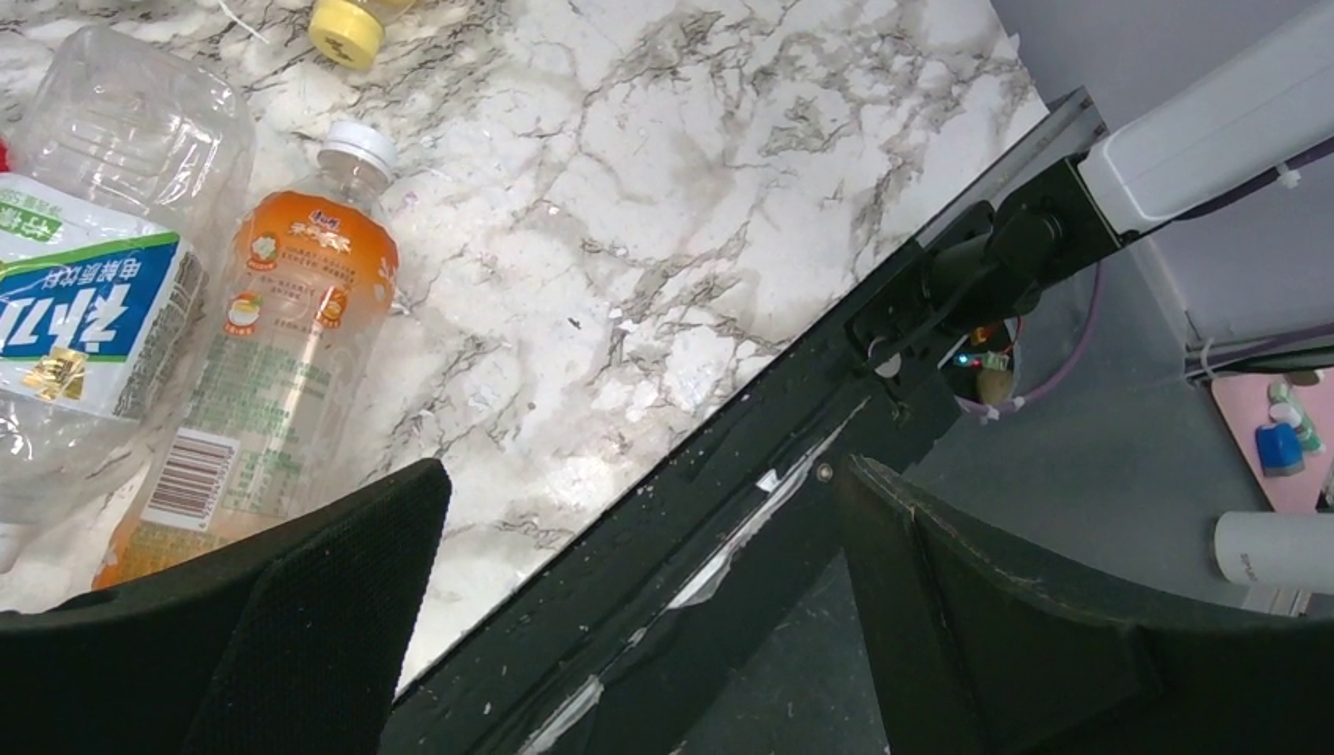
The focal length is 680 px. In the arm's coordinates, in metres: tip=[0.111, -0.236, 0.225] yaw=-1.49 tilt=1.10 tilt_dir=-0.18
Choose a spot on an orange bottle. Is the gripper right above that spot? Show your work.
Orange bottle: at (238, 475)
Spot straight below the gripper: (458, 485)
Error right in the picture ≈ -0.089 m
Error up in the picture ≈ 0.001 m
Picture right, in the arm's axes = (cos(yaw), sin(yaw)) = (cos(-1.49), sin(-1.49)) = (0.081, -0.997)
Picture up, in the arm's axes = (-sin(yaw), cos(yaw)) = (0.997, 0.081)
Move = error right · picture right + error up · picture up = -0.089 · (0.081, -0.997) + 0.001 · (0.997, 0.081) = (-0.006, 0.089) m
New position = tip + move = (0.111, -0.236) + (-0.006, 0.089) = (0.105, -0.147) m
Length of the move = √((-0.006)² + 0.089²) = 0.089 m
Lined up (within 0.02 m)? 0.089 ≥ 0.02, so no
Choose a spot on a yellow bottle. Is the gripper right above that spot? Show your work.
Yellow bottle: at (340, 38)
Spot straight below the gripper: (458, 485)
Error right in the picture ≈ -0.070 m
Error up in the picture ≈ 0.204 m
Picture right, in the arm's axes = (cos(yaw), sin(yaw)) = (cos(-1.49), sin(-1.49)) = (0.081, -0.997)
Picture up, in the arm's axes = (-sin(yaw), cos(yaw)) = (0.997, 0.081)
Move = error right · picture right + error up · picture up = -0.070 · (0.081, -0.997) + 0.204 · (0.997, 0.081) = (0.198, 0.086) m
New position = tip + move = (0.111, -0.236) + (0.198, 0.086) = (0.309, -0.150) m
Length of the move = √(0.198² + 0.086²) = 0.216 m
Lined up (within 0.02 m)? 0.216 ≥ 0.02, so no
